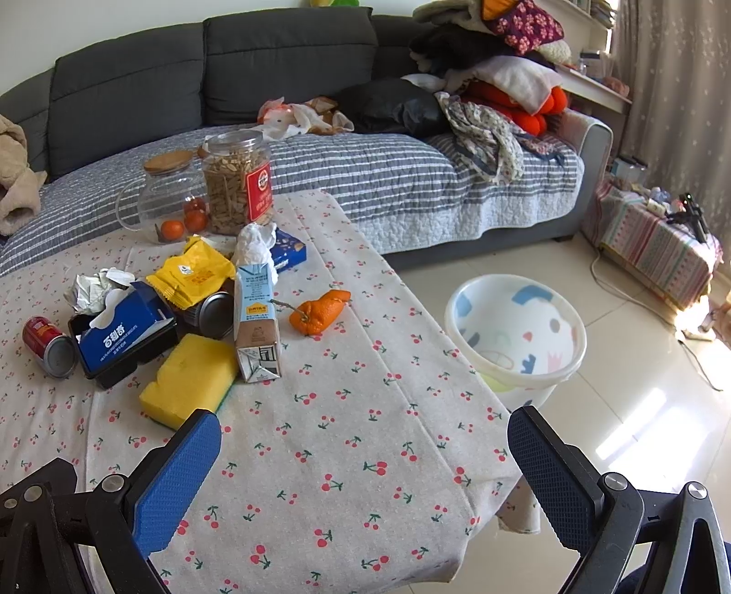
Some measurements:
What's the distance between the spot at pixel (474, 442) and the spot at pixel (290, 390) (millimeters)? -> Close to 162 mm.
How far away from the viewer does the spot at pixel (290, 390) sit (millimeters)? -> It's 273 mm away.
does the spot at pixel (587, 275) sit further than 600 mm away from the lens -> yes
Range to the spot at pixel (504, 387) (millimeters)? -> About 326 mm.
Work out how far the spot at pixel (256, 572) is from the camera's viewpoint. I need it in millimeters. -> That's 153 mm.
